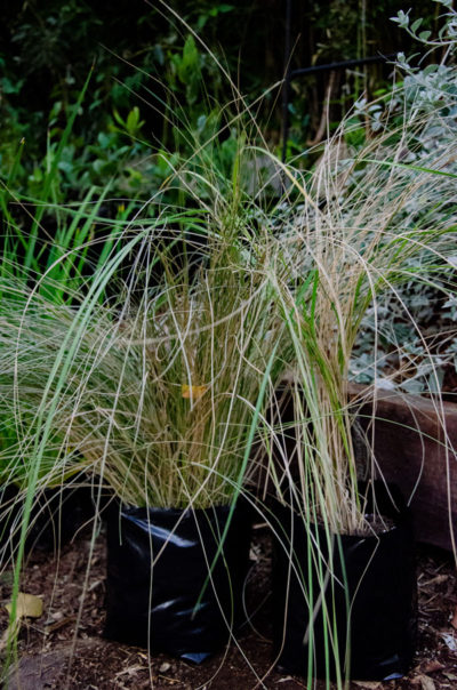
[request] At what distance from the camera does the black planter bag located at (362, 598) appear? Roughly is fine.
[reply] ~1016 millimetres
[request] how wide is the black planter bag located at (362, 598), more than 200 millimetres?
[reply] no
